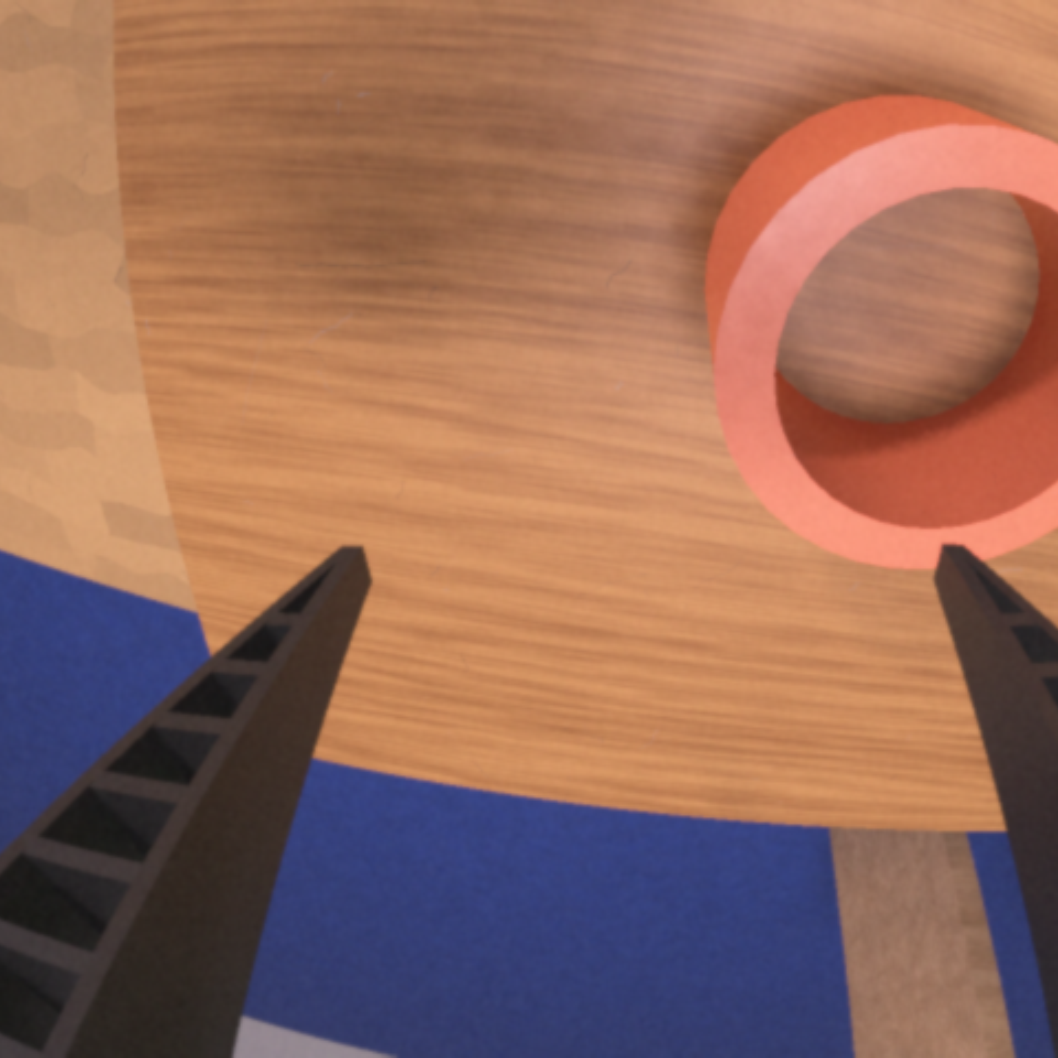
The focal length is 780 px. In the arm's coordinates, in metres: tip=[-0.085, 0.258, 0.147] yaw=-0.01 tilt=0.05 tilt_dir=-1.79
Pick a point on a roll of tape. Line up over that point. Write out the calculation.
Roll of tape: pixel (986, 441)
Going straight down, the gripper lands at: (658, 358)
Gap right in the picture ≈ 0.083 m
Gap up in the picture ≈ -0.012 m
Picture right, in the arm's axes = (cos(yaw), sin(yaw)) = (cos(-0.01), sin(-0.01)) = (1.000, -0.010)
Picture up, in the arm's axes = (-sin(yaw), cos(yaw)) = (0.010, 1.000)
Move = gap right × picture right + gap up × picture up = 0.083 × (1.000, -0.010) + (-0.012) × (0.010, 1.000) = (0.083, -0.013) m
Target = tip + move = (-0.085, 0.258) + (0.083, -0.013) = (-0.002, 0.245) m
Distance to move = √(0.083² + (-0.013)²) = 0.084 m
Lined up to begin with (within 0.02 m)? 0.084 ≥ 0.02, so no
